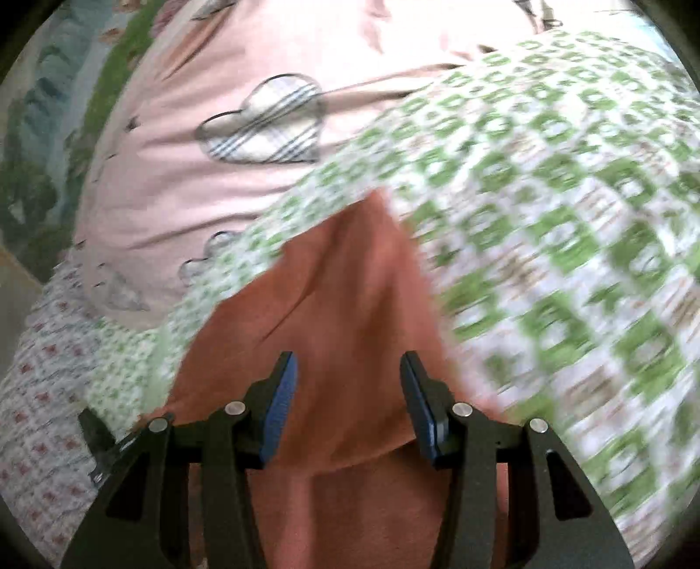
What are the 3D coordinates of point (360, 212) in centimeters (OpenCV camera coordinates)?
(1.3, -7.4, 25.6)

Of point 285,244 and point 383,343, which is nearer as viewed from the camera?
point 383,343

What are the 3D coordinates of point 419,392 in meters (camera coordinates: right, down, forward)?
(0.025, 0.036, 0.086)

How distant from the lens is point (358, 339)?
0.20m

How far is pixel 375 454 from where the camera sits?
13.9 cm

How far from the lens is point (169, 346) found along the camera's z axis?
532mm

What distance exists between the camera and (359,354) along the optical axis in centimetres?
18.9

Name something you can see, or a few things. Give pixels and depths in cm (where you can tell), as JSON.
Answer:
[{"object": "green-and-white checked blanket", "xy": [547, 219], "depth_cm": 13.8}, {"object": "floral sheet", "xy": [39, 372]}, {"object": "sweater", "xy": [345, 297], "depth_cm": 22.6}]

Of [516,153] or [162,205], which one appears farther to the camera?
[162,205]

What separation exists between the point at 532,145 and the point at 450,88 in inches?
7.21

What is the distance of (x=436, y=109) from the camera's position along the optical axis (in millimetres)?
267

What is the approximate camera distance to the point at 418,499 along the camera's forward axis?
0.11 metres

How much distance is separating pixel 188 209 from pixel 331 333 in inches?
15.30

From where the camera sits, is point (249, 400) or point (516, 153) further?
point (516, 153)

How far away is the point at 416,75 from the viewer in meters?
0.30

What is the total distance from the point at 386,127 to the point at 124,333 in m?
0.87

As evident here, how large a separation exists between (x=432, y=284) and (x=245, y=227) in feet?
1.31

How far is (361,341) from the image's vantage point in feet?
0.63
